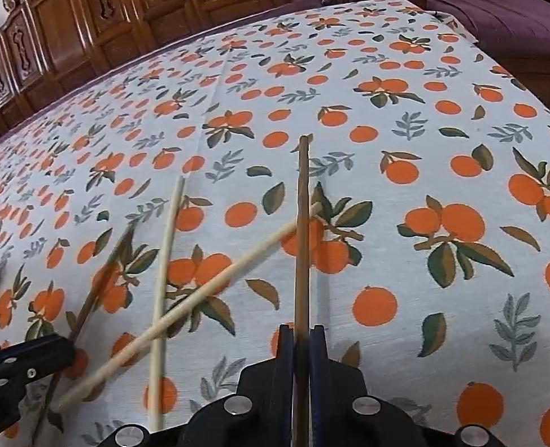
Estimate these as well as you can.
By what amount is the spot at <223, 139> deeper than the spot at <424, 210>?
0.106 metres
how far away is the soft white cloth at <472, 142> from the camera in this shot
0.208 metres
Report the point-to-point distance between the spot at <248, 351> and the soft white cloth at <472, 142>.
0.197 metres
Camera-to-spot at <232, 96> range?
0.343 metres
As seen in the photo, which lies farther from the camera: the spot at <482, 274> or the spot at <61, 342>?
the spot at <61, 342>
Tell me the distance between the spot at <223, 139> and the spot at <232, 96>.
0.081 metres
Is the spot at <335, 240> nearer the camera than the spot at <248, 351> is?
nope
